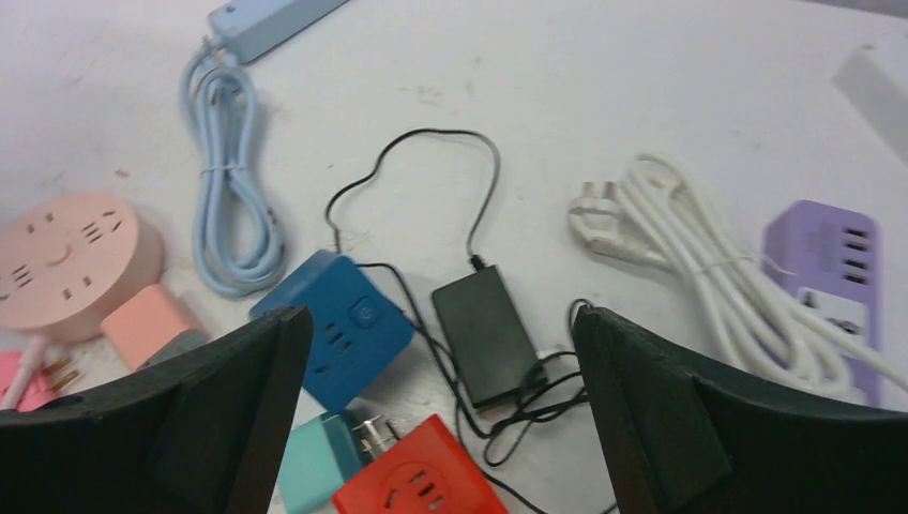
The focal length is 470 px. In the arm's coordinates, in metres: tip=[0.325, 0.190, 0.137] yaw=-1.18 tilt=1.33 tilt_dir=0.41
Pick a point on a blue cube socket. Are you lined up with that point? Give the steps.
Blue cube socket: at (364, 329)
Spot straight below the gripper: (458, 389)
Gap right in the image ≈ -0.045 m
Gap up in the image ≈ 0.021 m
Image right, in the arm's axes = (cos(yaw), sin(yaw)) = (cos(-1.18), sin(-1.18)) = (0.381, -0.925)
Image up, in the arm's axes = (-sin(yaw), cos(yaw)) = (0.925, 0.381)
Move = gap right × image right + gap up × image up = -0.045 × (0.381, -0.925) + 0.021 × (0.925, 0.381) = (0.002, 0.050) m
Target = tip + move = (0.325, 0.190) + (0.002, 0.050) = (0.327, 0.240) m
Distance to move = √(0.002² + 0.050²) = 0.050 m
Lined up (within 0.02 m)? 0.050 ≥ 0.02, so no
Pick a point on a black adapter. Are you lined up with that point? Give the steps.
Black adapter: at (493, 350)
Spot straight below the gripper: (458, 389)
Gap right in the image ≈ 0.019 m
Gap up in the image ≈ 0.016 m
Image right, in the arm's axes = (cos(yaw), sin(yaw)) = (cos(-1.18), sin(-1.18)) = (0.381, -0.925)
Image up, in the arm's axes = (-sin(yaw), cos(yaw)) = (0.925, 0.381)
Move = gap right × image right + gap up × image up = 0.019 × (0.381, -0.925) + 0.016 × (0.925, 0.381) = (0.022, -0.011) m
Target = tip + move = (0.325, 0.190) + (0.022, -0.011) = (0.347, 0.179) m
Distance to move = √(0.022² + (-0.011)²) = 0.025 m
Lined up (within 0.02 m)? 0.025 ≥ 0.02, so no
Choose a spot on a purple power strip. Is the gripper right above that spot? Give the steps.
Purple power strip: at (821, 241)
Spot straight below the gripper: (458, 389)
Gap right in the image ≈ 0.220 m
Gap up in the image ≈ 0.079 m
Image right, in the arm's axes = (cos(yaw), sin(yaw)) = (cos(-1.18), sin(-1.18)) = (0.381, -0.925)
Image up, in the arm's axes = (-sin(yaw), cos(yaw)) = (0.925, 0.381)
Move = gap right × image right + gap up × image up = 0.220 × (0.381, -0.925) + 0.079 × (0.925, 0.381) = (0.157, -0.173) m
Target = tip + move = (0.325, 0.190) + (0.157, -0.173) = (0.482, 0.017) m
Distance to move = √(0.157² + (-0.173)²) = 0.234 m
Lined up (within 0.02 m)? 0.234 ≥ 0.02, so no
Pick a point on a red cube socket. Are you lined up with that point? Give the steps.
Red cube socket: at (424, 477)
Spot straight below the gripper: (458, 389)
Gap right in the image ≈ -0.013 m
Gap up in the image ≈ -0.048 m
Image right, in the arm's axes = (cos(yaw), sin(yaw)) = (cos(-1.18), sin(-1.18)) = (0.381, -0.925)
Image up, in the arm's axes = (-sin(yaw), cos(yaw)) = (0.925, 0.381)
Move = gap right × image right + gap up × image up = -0.013 × (0.381, -0.925) + (-0.048) × (0.925, 0.381) = (-0.049, -0.006) m
Target = tip + move = (0.325, 0.190) + (-0.049, -0.006) = (0.276, 0.184) m
Distance to move = √((-0.049)² + (-0.006)²) = 0.049 m
Lined up (within 0.02 m)? 0.049 ≥ 0.02, so no
